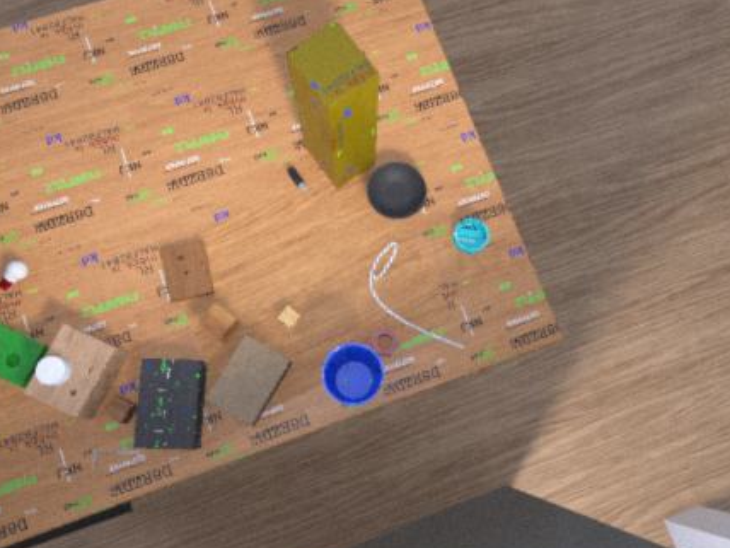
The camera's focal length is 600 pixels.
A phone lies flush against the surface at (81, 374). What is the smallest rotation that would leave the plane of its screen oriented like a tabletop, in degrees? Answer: 1°.
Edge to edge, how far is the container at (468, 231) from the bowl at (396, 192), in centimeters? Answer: 6.2 centimeters.
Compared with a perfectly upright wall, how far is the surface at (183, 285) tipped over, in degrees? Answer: 90°.
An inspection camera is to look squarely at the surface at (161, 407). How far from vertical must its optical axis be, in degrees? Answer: 0°.
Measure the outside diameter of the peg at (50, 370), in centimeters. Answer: 3.9 centimeters.
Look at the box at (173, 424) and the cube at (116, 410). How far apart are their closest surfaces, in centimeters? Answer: 1.1 centimeters.
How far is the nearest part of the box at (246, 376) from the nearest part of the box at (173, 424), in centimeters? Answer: 0.9 centimeters.
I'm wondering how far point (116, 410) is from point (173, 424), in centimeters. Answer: 8.7 centimeters.
